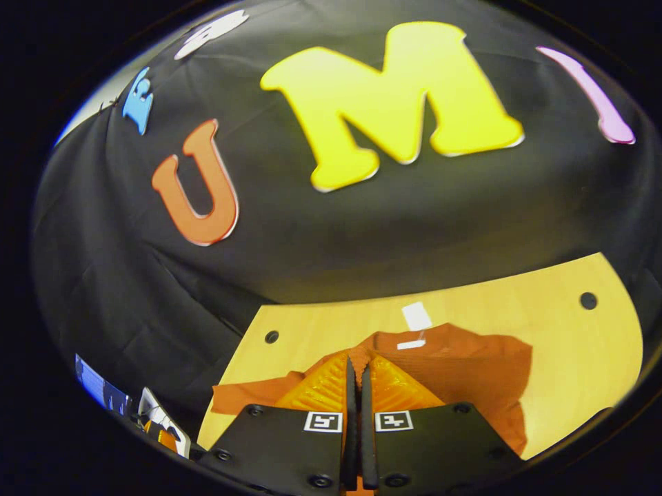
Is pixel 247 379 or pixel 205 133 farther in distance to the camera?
pixel 247 379

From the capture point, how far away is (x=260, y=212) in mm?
440

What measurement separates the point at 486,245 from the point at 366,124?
0.342 m

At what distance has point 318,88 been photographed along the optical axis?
26.7 centimetres

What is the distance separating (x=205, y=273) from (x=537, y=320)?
0.845 meters

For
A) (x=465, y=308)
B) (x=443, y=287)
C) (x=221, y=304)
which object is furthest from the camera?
(x=221, y=304)

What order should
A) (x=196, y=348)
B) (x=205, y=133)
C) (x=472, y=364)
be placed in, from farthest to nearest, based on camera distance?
(x=196, y=348)
(x=205, y=133)
(x=472, y=364)

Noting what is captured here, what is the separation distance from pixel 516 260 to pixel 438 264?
0.197 metres

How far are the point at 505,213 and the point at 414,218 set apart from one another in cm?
17.7

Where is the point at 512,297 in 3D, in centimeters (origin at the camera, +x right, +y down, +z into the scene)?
(40.2, 12.5, 36.5)

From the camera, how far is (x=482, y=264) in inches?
15.82

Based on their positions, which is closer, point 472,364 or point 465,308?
point 472,364

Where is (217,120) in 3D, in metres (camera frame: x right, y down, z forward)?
(-0.239, -0.289, 0.334)

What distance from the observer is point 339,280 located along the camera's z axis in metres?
0.533

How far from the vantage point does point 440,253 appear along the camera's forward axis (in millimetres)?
406

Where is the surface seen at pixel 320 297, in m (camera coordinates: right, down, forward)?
(-0.032, 0.156, 0.608)

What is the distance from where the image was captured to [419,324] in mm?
445

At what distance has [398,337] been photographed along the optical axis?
0.439 m

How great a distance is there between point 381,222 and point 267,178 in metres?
0.232

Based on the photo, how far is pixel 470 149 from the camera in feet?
0.855

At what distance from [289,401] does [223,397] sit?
649mm

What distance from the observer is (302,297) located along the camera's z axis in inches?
24.49

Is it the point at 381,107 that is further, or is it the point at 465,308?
the point at 465,308
